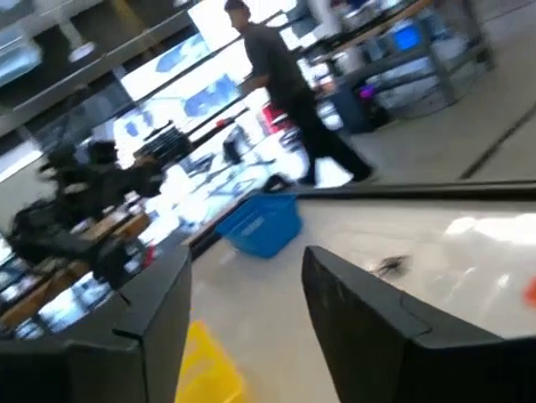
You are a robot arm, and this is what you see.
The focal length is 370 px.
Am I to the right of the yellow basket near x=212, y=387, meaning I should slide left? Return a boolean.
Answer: true
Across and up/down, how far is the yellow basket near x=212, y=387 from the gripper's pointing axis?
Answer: left by 2.1 cm; down by 26.3 cm
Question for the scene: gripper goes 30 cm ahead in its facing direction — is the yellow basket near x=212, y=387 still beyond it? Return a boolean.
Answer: false
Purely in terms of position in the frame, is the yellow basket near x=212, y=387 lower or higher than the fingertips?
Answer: lower
